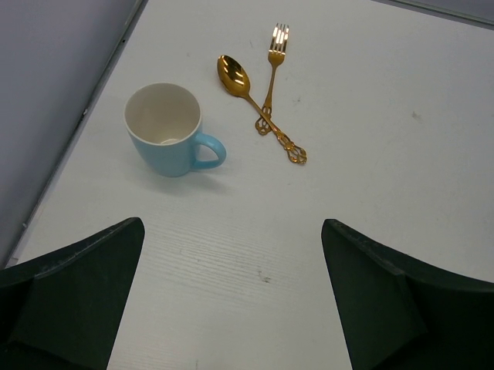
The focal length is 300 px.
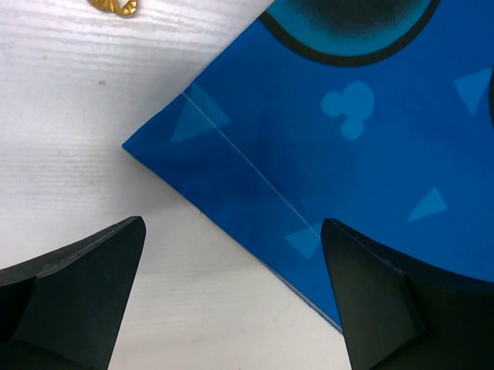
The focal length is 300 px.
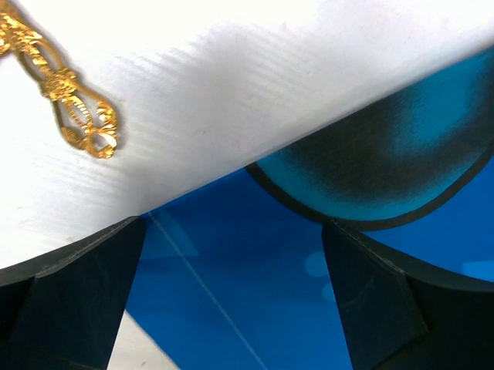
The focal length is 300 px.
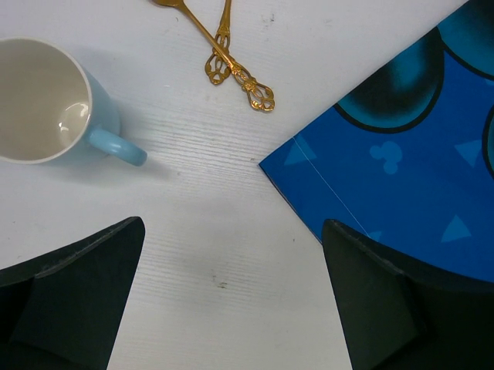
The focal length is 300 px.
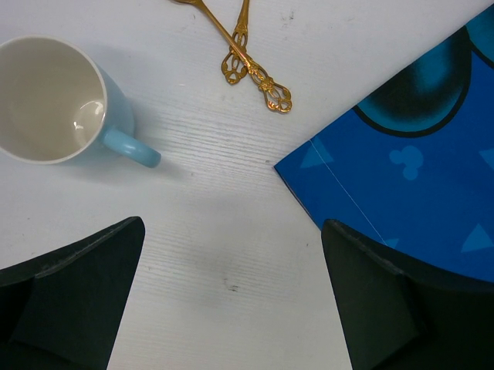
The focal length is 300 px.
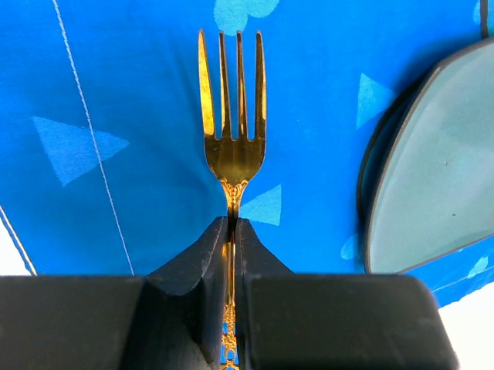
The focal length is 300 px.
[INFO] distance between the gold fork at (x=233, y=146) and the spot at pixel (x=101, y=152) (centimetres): 5.6
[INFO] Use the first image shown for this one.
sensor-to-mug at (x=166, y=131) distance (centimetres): 39.3
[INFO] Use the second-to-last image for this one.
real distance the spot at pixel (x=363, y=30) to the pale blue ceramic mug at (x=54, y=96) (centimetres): 29.1
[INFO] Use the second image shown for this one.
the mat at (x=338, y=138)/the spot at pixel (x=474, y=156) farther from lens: spot at pixel (x=474, y=156)
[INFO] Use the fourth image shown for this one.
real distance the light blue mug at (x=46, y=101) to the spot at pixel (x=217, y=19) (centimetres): 17.7
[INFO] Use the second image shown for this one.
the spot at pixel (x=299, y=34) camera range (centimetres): 16.5
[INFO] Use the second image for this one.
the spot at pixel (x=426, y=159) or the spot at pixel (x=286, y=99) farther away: spot at pixel (x=426, y=159)
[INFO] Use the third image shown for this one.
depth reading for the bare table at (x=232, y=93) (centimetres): 13.3
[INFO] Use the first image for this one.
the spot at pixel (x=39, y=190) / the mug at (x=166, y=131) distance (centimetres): 18.6
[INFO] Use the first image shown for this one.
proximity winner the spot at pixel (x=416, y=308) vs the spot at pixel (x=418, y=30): spot at pixel (x=416, y=308)
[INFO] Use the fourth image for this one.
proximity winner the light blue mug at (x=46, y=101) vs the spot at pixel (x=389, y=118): light blue mug at (x=46, y=101)
